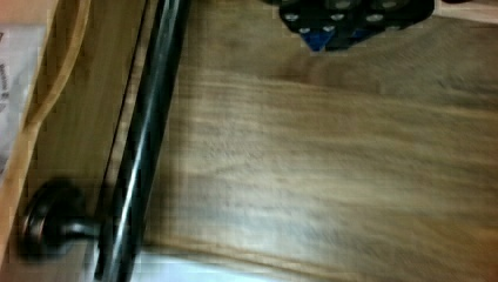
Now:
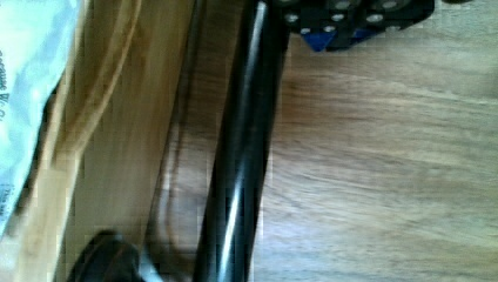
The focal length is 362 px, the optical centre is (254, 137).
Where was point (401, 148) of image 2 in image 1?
[218, 117]
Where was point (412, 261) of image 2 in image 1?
[220, 195]
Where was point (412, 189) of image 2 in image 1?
[224, 146]
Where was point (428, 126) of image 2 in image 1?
[238, 101]
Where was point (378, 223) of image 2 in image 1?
[198, 170]
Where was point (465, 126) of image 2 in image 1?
[265, 101]
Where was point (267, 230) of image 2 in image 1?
hidden
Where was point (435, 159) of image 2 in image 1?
[241, 124]
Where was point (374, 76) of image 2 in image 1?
[203, 67]
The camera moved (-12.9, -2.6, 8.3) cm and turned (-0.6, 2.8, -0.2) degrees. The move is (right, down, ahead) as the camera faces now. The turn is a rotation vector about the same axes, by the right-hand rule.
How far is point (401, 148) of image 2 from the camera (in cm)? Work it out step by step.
Match in image 1: (218, 117)
Lens distortion: small
With the camera's turn undone = (218, 117) rotated by (0.6, -2.8, 0.2) degrees = (200, 113)
Disparity in x = 200 - 401 = -201 px
Pixels from centre = 200 - 254 = -54 px
Depth = (focal length × move right - pixels from centre × move ahead) / disparity = (362 × (-12.9) - (-54) × 8.3) / (-201) = (-4669.8 - (-448.2)) / (-201) = -4221.6 / (-201) = 21.0 cm
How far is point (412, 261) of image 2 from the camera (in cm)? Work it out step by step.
Match in image 1: (220, 195)
Lens distortion: small
With the camera's turn undone = (220, 195) rotated by (0.6, -2.8, 0.2) degrees = (202, 191)
Disparity in x = 202 - 412 = -210 px
Pixels from centre = 202 - 254 = -52 px
Depth = (focal length × move right - pixels from centre × move ahead) / disparity = (362 × (-12.9) - (-52) × 8.3) / (-210) = (-4669.8 - (-431.6)) / (-210) = -4238.2 / (-210) = 20.2 cm
